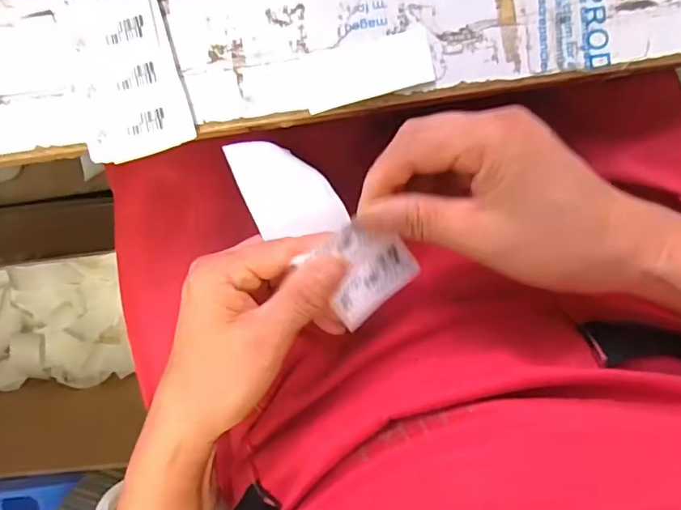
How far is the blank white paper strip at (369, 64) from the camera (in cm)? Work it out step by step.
Opposite edges: (306, 86), (432, 51)
Actual size ~ 7.7 cm
Apparent size = sqrt((432 - 306)**2 + (86 - 51)**2) = 131 px
Focal length ~ 510 px
Distance = focal length * actual size / apparent size = 510 * 7.7 / 131 = 30.0 cm
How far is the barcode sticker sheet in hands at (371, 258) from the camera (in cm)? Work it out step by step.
Opposite edges: (227, 144), (379, 308)
Actual size ~ 12.4 cm
Apparent size = sqrt((379 - 227)**2 + (308 - 144)**2) = 224 px
Distance = focal length * actual size / apparent size = 510 * 12.4 / 224 = 28.2 cm
